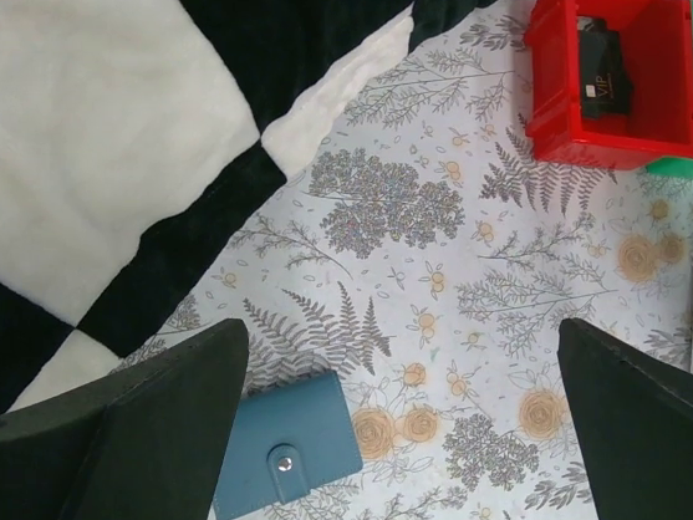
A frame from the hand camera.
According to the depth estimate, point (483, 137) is 18.0 in from the camera.
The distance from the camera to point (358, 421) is 16.4 in.
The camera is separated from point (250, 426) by 15.0 in.
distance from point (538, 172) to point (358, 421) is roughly 10.4 in
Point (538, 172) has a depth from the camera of 18.2 in.
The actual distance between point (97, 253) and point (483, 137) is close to 12.5 in.
